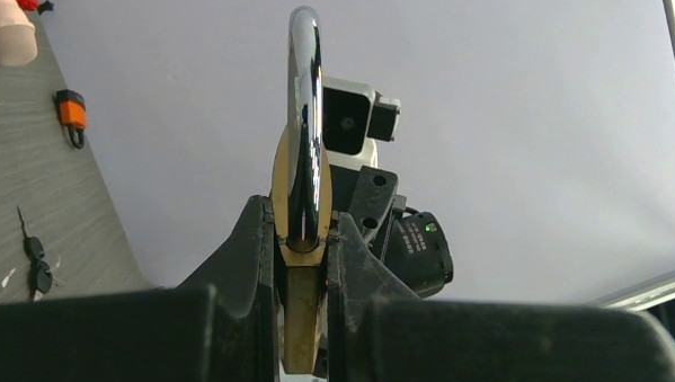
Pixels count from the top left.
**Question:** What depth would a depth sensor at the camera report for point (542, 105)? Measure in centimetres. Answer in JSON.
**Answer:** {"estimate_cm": 79.6}

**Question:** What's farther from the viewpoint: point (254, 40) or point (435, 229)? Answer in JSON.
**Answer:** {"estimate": "point (254, 40)"}

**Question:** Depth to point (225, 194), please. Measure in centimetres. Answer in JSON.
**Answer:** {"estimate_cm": 74.5}

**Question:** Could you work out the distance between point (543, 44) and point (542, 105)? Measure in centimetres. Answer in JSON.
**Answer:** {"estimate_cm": 9.7}

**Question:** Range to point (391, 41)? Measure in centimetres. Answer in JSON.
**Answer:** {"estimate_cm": 74.2}

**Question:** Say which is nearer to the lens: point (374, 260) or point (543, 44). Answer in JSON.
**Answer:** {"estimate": "point (374, 260)"}

